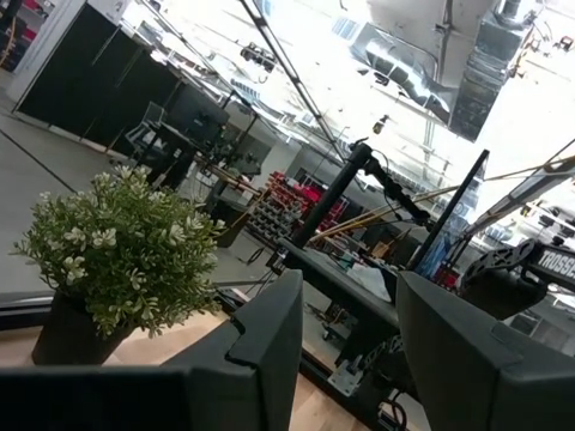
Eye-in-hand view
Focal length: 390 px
the plant at (119, 244) forward offset from the jaw tips along the approach axis (centimeters) ... 22.3
left or right from the jaws to the plant at (119, 244) ... left
